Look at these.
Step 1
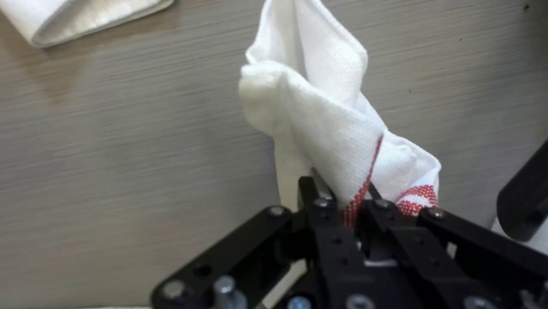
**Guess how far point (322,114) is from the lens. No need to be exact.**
about 135 mm

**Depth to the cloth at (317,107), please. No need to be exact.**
about 135 mm

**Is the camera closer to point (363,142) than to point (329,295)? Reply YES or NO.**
NO

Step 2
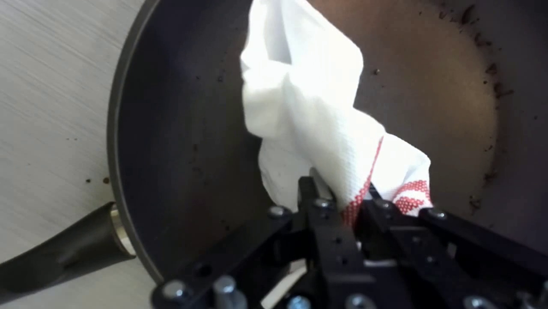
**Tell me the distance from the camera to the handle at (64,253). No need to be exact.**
about 199 mm

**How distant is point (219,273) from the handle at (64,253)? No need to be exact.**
about 164 mm

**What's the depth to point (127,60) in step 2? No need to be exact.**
about 184 mm

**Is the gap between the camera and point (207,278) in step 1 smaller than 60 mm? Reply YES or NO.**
NO

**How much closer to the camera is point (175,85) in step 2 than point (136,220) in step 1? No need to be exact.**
79 mm

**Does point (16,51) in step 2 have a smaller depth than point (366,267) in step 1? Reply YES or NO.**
NO

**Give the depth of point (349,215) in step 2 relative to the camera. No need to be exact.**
about 138 mm

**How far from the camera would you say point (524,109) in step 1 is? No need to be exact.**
about 260 mm

